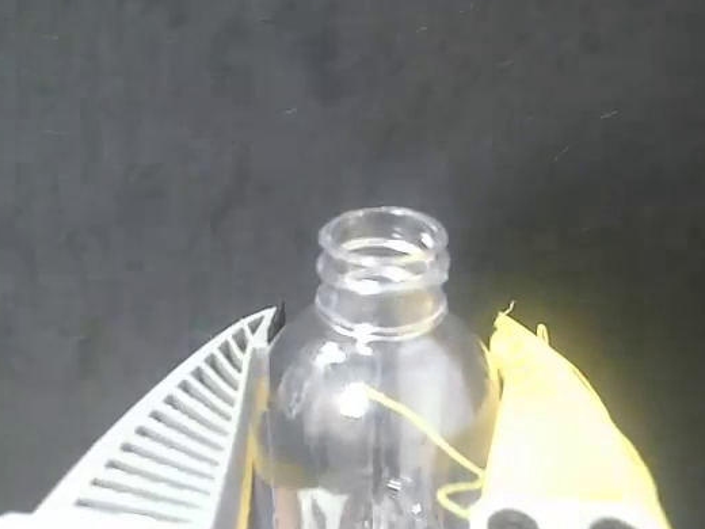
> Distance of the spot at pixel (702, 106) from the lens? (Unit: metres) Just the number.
0.166
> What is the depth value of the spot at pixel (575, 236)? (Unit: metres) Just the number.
0.175
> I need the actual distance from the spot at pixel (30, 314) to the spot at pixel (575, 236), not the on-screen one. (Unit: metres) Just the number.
0.169
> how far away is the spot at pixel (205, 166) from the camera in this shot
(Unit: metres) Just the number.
0.186
